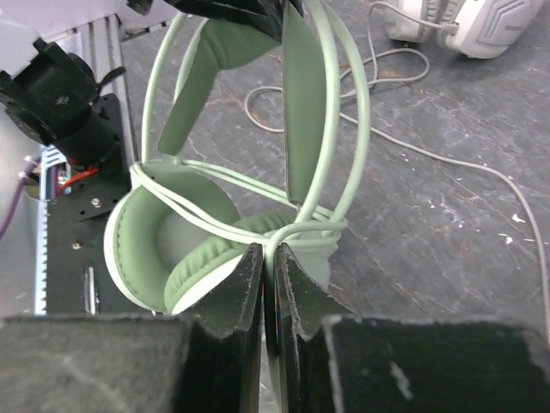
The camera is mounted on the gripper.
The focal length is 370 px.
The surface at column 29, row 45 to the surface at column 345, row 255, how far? 0.357 m
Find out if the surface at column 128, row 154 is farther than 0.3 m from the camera Yes
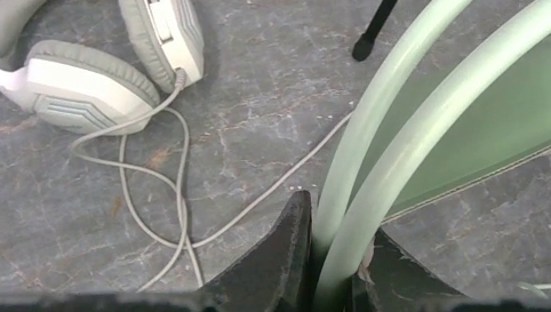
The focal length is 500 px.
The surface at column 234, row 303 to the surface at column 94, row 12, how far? 0.511 m
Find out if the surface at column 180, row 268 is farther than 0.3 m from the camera Yes
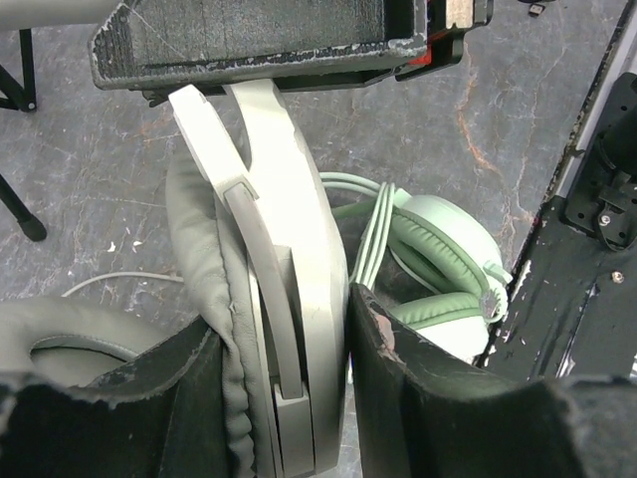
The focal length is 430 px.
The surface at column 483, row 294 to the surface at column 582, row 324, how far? 0.130 m
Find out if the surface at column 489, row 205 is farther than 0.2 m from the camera Yes
